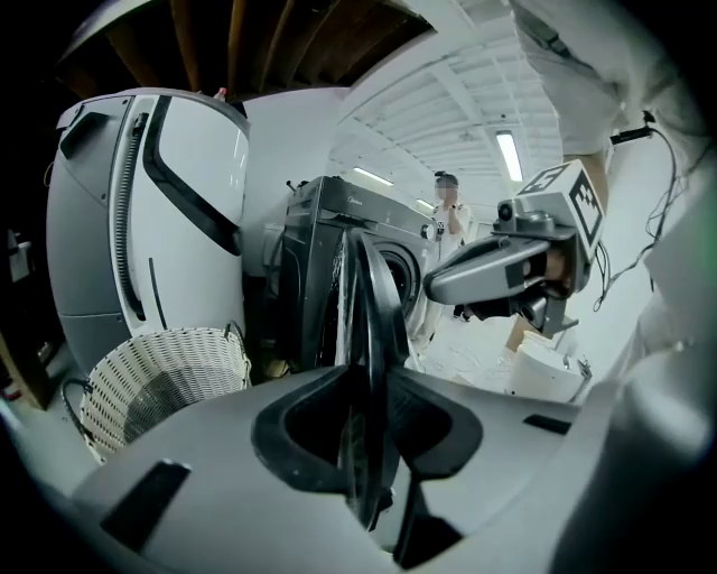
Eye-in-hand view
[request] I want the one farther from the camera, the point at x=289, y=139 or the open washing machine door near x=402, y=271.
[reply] The point at x=289, y=139
